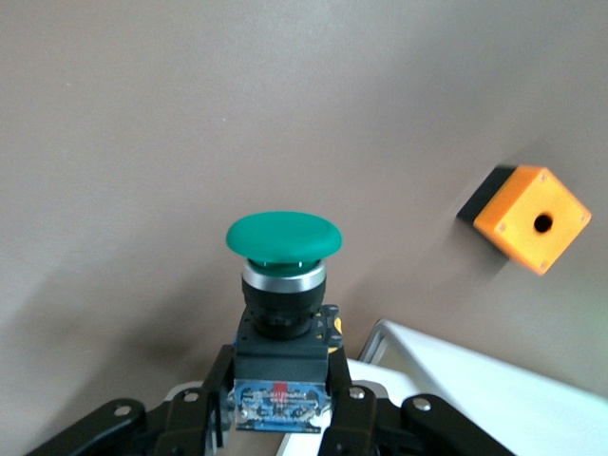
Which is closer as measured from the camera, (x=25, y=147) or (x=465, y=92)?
(x=25, y=147)

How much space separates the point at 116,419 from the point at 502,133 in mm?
406

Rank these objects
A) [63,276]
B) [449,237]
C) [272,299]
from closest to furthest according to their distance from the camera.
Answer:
1. [272,299]
2. [63,276]
3. [449,237]

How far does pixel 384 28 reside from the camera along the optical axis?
13.18 inches

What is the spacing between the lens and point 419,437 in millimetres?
100

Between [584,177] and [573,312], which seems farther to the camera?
[573,312]

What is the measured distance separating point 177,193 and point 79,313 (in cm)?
15.2

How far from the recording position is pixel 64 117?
12.23 inches

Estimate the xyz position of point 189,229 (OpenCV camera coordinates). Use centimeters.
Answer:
(-11.1, 0.0, 35.0)

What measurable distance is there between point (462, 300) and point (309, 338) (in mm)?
342

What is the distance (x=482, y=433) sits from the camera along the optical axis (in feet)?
0.31

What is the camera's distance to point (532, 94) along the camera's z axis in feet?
1.22

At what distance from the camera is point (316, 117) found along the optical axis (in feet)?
1.13

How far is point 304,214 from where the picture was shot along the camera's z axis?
0.453 ft

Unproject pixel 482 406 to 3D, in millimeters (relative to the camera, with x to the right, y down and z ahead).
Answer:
(137, 138, 284)

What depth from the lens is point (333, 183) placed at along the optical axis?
362 millimetres

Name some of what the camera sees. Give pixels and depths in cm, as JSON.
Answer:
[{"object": "orange box", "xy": [526, 218], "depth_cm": 33.8}, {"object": "button", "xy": [283, 237], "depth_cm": 11.9}]

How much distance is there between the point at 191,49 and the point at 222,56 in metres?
0.03
